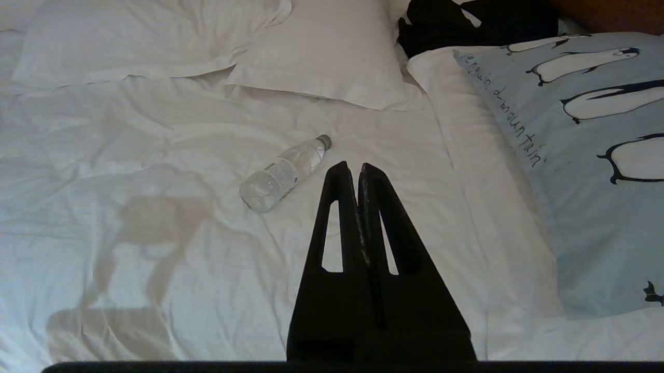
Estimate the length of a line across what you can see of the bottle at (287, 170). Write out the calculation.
Actual span ≈ 6.0 cm
Edge pixels: (276, 158), (299, 183)
Span in the image = √((299 − 276)² + (183 − 158)²) = 34 px
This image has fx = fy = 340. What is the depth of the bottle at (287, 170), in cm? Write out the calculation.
Distance from the camera = focal length × actual span ÷ span in the image = 340 × 6.0 ÷ 34 = 60.0 cm
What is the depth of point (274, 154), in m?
0.676
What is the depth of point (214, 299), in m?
0.464
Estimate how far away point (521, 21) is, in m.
0.989
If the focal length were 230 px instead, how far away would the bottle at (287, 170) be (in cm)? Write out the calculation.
Distance from the camera = focal length × actual span ÷ span in the image = 230 × 6.0 ÷ 34 = 40.6 cm
